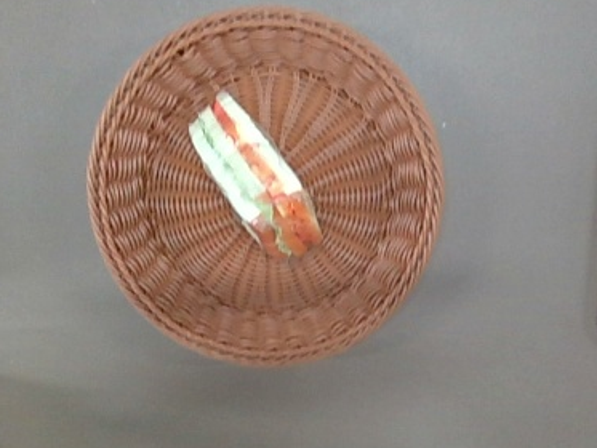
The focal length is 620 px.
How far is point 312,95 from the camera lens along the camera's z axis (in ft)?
1.812

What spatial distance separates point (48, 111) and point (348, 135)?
0.264m

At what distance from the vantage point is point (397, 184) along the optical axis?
0.550m

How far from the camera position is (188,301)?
55.8cm

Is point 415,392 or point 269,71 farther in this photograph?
point 415,392

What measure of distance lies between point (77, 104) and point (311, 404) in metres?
0.348

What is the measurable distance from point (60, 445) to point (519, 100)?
546 mm

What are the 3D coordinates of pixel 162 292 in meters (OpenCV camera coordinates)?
(-0.119, 0.060, 0.547)

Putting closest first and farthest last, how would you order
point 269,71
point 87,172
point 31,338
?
point 87,172 < point 269,71 < point 31,338

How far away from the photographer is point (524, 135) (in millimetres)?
563

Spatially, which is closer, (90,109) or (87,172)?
(87,172)

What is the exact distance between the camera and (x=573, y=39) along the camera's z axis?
1.813ft

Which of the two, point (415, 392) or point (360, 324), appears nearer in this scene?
point (360, 324)

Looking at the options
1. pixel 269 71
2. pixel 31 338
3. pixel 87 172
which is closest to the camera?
pixel 87 172

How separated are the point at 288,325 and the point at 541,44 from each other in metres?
0.333

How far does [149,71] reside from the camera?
0.511 m

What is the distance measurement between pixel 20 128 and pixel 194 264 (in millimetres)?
193

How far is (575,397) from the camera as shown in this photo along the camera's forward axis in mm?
591

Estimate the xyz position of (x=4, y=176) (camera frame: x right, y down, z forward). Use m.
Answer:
(-0.264, -0.041, 0.572)

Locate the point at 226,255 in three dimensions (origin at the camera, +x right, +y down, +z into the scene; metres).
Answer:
(-0.065, 0.029, 0.567)

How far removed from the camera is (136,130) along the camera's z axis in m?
0.537

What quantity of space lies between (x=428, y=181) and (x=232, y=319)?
0.211 m

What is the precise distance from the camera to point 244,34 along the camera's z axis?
517 millimetres
